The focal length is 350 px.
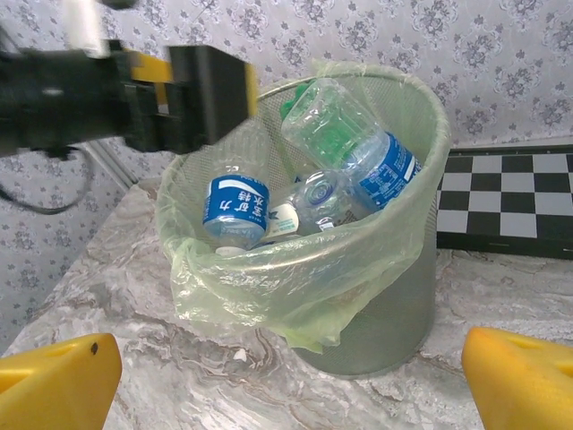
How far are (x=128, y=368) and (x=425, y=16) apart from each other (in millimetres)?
715

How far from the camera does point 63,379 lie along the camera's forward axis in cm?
7.2

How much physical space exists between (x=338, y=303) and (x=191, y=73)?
0.17 meters

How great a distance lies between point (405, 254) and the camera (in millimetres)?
233

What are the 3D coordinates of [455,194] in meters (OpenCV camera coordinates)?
(0.249, -0.031, 0.518)

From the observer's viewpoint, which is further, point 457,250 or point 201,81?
point 457,250

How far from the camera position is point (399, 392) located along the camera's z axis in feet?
1.32

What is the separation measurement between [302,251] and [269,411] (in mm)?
321

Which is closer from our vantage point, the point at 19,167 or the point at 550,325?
the point at 550,325

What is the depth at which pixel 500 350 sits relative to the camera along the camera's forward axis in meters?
0.08

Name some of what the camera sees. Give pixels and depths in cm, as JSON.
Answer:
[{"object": "checkerboard card", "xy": [510, 193], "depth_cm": 48.7}, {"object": "larger blue-labelled bottle", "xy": [358, 143], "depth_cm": 29.3}]

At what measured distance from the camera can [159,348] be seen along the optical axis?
562 millimetres

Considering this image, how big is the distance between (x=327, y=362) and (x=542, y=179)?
39.0 centimetres

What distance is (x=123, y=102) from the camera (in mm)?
221

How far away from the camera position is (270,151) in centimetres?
43.6

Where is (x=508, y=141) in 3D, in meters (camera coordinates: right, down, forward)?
(0.401, -0.133, 0.630)

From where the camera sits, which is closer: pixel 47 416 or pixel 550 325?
pixel 47 416

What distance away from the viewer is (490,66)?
0.55 meters
